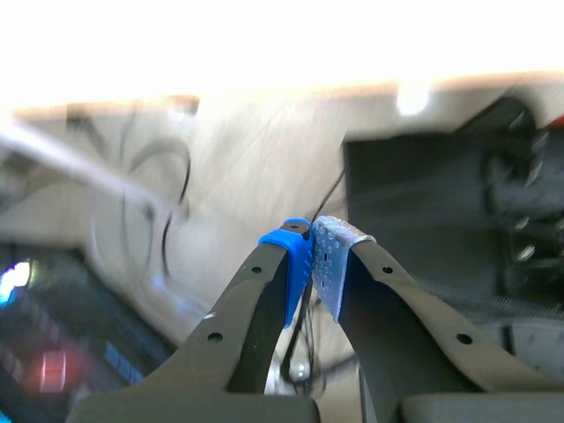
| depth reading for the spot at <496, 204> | 381mm |
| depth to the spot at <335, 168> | 887mm |
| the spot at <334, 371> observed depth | 378mm |
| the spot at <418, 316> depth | 67mm |
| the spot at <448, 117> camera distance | 821mm |
